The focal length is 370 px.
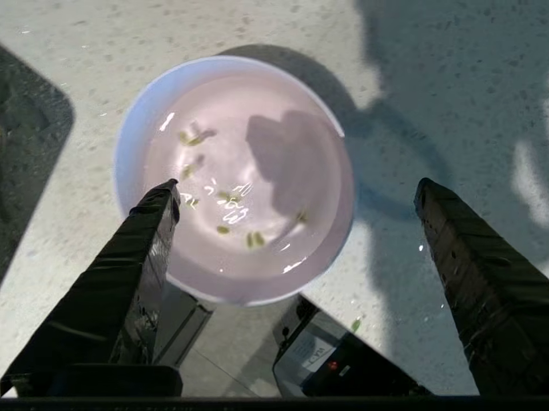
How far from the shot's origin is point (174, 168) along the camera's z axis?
21.0cm

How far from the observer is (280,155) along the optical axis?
0.645 ft

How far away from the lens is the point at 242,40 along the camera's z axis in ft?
0.663

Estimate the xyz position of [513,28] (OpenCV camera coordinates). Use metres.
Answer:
(0.114, -0.084, 0.176)

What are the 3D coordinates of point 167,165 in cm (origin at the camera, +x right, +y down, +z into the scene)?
(-6.0, -2.2, 20.9)

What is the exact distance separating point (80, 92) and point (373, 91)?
0.176 meters

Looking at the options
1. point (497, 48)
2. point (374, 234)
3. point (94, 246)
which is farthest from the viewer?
point (94, 246)

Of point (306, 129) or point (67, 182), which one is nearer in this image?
point (306, 129)

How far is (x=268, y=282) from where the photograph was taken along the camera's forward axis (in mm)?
201

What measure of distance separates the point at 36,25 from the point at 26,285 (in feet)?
0.608

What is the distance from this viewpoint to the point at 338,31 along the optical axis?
191 mm

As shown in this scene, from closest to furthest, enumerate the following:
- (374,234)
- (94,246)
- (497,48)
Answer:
(497,48)
(374,234)
(94,246)

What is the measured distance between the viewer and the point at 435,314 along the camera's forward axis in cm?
22.5

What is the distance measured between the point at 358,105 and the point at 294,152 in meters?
0.044

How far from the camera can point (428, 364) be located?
23.5 centimetres

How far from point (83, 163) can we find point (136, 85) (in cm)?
6.6

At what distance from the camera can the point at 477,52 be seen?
182mm

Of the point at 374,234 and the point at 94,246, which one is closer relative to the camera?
the point at 374,234

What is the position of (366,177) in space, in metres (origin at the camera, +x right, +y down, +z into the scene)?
(0.052, -0.016, 0.210)

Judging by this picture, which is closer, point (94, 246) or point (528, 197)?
point (528, 197)

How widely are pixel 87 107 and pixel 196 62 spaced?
112 millimetres

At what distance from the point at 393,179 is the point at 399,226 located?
1.10 inches

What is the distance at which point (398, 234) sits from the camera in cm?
21.5
